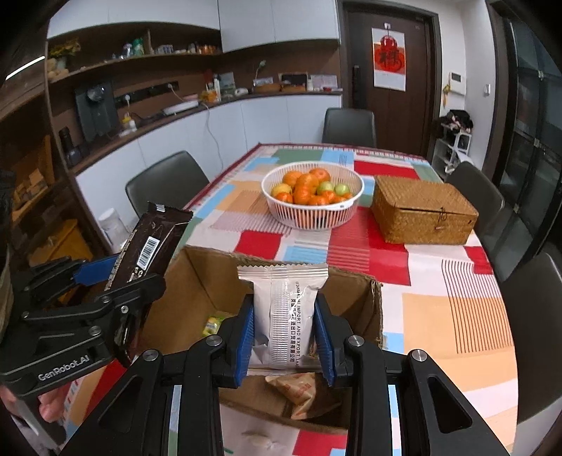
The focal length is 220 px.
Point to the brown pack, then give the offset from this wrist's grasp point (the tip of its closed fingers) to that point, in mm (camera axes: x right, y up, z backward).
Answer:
[151, 242], offset (-97, 36, -6)

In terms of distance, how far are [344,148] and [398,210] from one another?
0.682 m

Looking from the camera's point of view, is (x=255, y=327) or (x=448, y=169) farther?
(x=448, y=169)

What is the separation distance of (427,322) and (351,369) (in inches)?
12.89

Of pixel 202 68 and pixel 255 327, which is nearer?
pixel 255 327

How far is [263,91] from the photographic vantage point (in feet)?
5.274

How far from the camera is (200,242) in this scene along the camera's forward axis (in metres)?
0.489

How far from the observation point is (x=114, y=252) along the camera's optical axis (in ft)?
0.998

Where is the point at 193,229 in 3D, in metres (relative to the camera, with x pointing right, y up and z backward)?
(-0.235, 0.030, -0.526)

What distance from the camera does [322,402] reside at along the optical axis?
7.91 inches

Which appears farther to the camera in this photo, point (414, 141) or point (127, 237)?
point (414, 141)

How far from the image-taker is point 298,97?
1520 mm

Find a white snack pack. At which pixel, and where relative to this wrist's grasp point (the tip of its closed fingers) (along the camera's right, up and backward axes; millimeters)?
(283,316), offset (-1, 1, 30)

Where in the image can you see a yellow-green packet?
(213, 324)

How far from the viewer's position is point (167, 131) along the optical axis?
3.235ft

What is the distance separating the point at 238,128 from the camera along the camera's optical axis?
5.591 feet

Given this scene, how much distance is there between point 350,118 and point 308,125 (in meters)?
0.439

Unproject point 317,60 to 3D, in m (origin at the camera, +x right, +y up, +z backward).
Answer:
(0.303, 1.644, -1.435)

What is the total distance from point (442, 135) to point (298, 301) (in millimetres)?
2330

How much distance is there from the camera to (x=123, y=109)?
0.945 m

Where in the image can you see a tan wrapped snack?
[299, 389]
